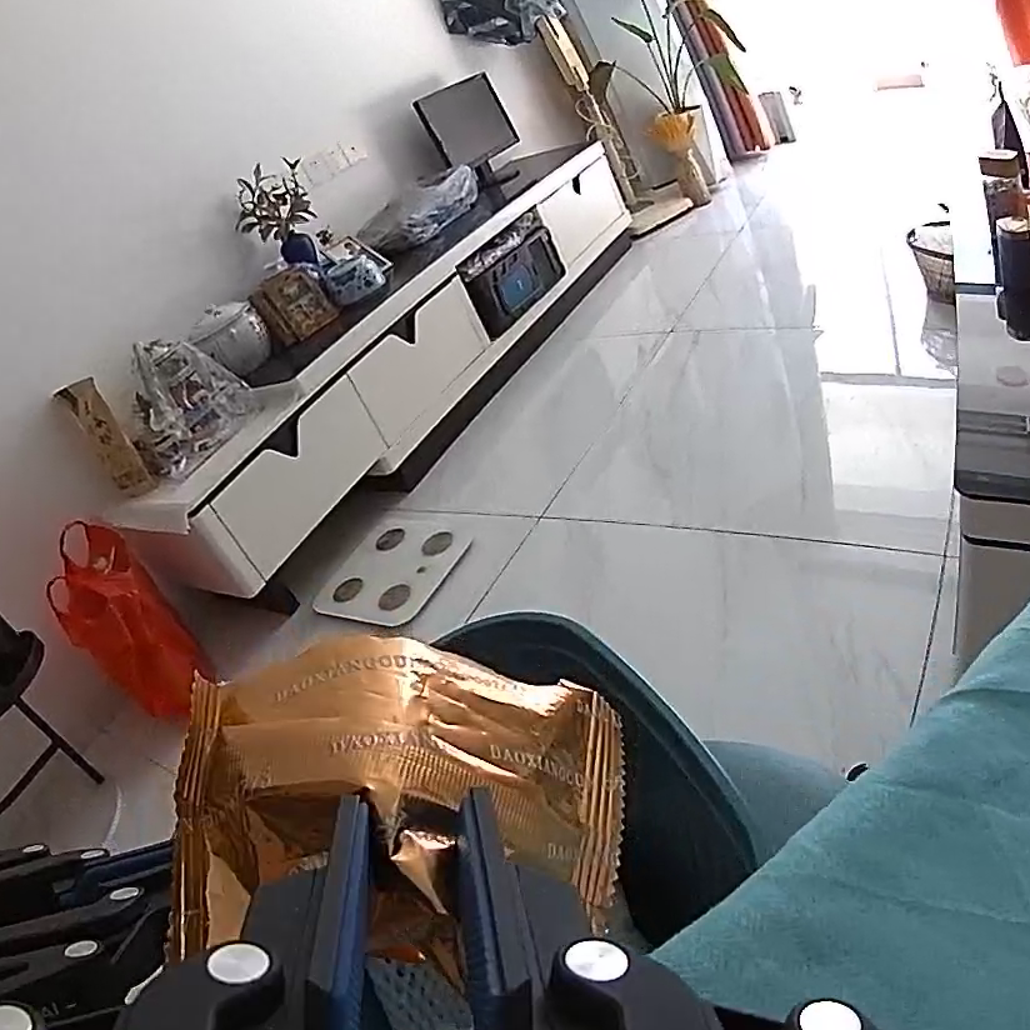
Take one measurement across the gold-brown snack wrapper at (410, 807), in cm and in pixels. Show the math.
Real span ≈ 8.5 cm
Endpoints: (178, 791), (621, 823)
Apparent span = √((621 − 178)² + (823 − 791)²) = 444 px
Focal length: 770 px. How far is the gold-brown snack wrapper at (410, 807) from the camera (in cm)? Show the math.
Distance from the camera = focal length × real span / apparent span = 770 × 8.5 / 444 = 14.7 cm
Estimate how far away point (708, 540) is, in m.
1.292
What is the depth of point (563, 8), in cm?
221.0
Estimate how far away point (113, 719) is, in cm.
170.9
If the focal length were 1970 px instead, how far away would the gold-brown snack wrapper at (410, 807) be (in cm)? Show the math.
Distance from the camera = focal length × real span / apparent span = 1970 × 8.5 / 444 = 37.7 cm
